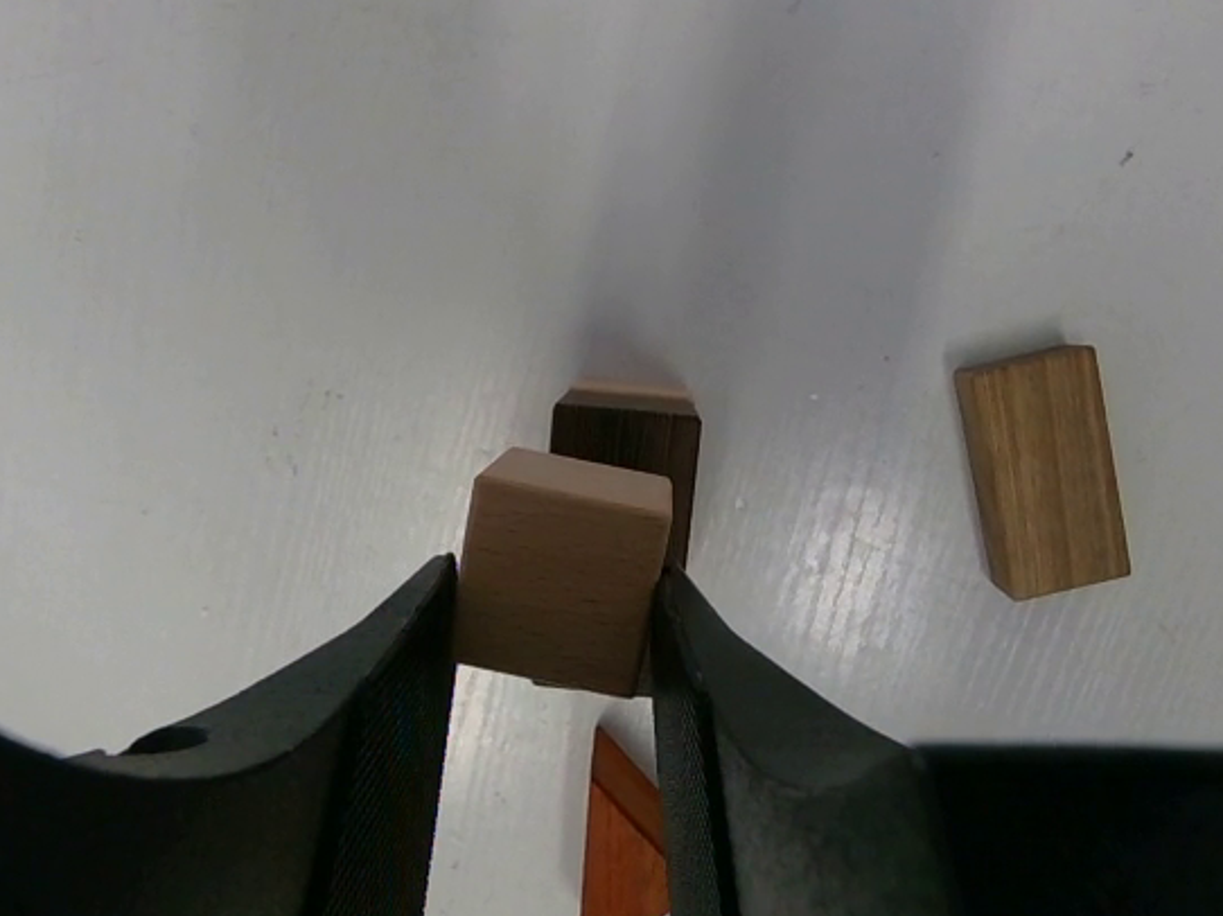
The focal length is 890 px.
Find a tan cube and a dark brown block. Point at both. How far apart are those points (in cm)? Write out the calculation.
Tan cube: at (562, 553), depth: about 13.9 cm
Dark brown block: at (1034, 423), depth: about 21.3 cm
Difference in the image plane: about 11.5 cm
Depth difference = 21.3 - 13.9 = 7.4 cm
Distance = sqrt(difference in the image plane^2 + depth difference^2) = sqrt(11.5^2 + 7.4^2) = 13.7 cm
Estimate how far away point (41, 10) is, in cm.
22.4
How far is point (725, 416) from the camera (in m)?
0.23
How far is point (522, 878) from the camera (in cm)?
26.0
